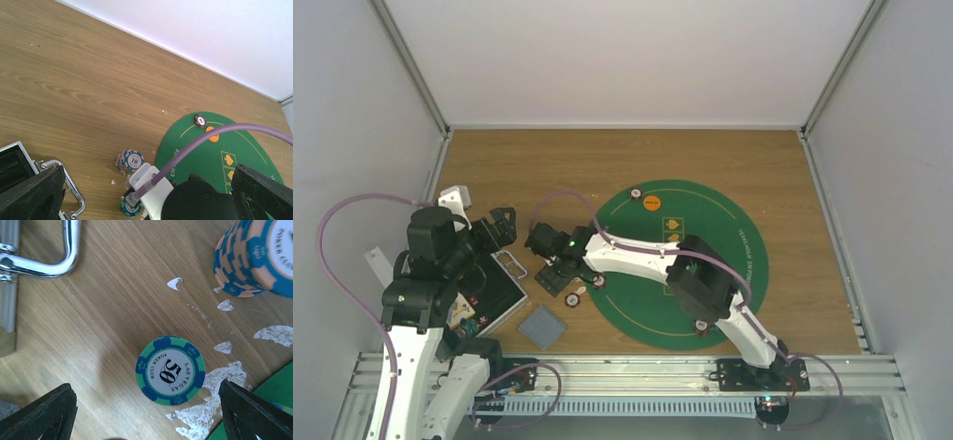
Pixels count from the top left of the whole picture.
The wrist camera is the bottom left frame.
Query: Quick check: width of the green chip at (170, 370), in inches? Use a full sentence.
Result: The physical width of the green chip at (170, 370) comes out to 1.5 inches.
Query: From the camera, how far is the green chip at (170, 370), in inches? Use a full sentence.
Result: The green chip at (170, 370) lies at roughly 4.0 inches from the camera.
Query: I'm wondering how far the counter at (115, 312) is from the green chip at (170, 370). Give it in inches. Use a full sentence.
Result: The 3D distance between the green chip at (170, 370) and the counter at (115, 312) comes to 2.0 inches.
